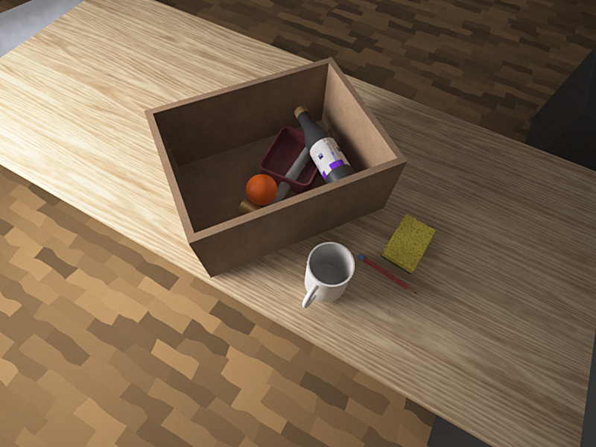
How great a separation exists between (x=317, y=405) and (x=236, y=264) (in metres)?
0.726

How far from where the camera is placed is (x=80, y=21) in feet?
3.372

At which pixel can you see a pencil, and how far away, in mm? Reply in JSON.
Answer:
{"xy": [385, 273], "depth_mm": 677}

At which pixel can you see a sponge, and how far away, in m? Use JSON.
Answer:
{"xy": [408, 243], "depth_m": 0.692}

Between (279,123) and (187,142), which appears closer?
(187,142)

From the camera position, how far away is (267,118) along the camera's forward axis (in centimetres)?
78.0

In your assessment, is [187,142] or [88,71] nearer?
[187,142]

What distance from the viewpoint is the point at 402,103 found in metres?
0.906

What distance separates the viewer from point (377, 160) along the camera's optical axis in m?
0.678

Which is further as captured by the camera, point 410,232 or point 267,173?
point 267,173

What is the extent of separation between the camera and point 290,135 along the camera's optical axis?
2.698 ft

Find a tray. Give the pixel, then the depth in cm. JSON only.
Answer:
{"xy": [286, 159], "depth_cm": 80.4}

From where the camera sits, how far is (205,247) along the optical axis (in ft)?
1.828

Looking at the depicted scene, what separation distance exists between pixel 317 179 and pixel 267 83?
0.761 feet

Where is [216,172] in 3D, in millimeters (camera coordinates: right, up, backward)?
(-189, 118, -786)

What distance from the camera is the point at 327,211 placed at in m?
0.644

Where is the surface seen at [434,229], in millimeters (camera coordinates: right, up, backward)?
(286, -13, -709)

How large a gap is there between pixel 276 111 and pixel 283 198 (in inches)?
7.92

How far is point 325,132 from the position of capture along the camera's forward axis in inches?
28.47

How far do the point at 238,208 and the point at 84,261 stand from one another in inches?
37.28

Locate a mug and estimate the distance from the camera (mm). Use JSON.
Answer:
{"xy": [328, 271], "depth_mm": 682}
